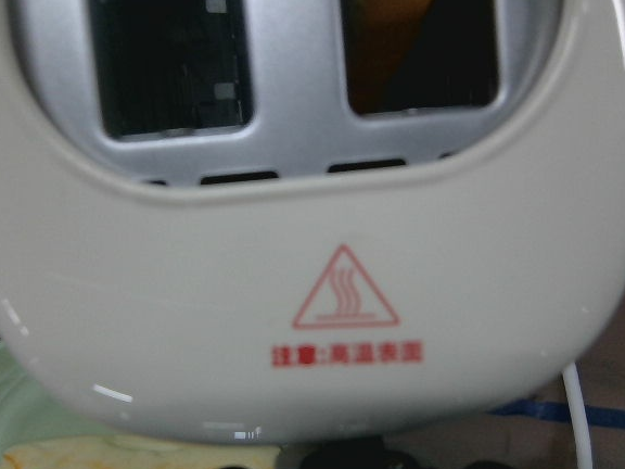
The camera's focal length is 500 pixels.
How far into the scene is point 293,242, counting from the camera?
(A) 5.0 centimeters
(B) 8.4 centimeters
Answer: (B)
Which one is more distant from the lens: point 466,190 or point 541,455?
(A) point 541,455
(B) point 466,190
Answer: (A)
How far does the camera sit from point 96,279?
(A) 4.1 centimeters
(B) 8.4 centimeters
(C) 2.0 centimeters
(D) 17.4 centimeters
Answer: (B)
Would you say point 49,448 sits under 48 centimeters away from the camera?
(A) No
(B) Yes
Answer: (B)
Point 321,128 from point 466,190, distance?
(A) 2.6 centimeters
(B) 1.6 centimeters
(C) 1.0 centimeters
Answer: (A)
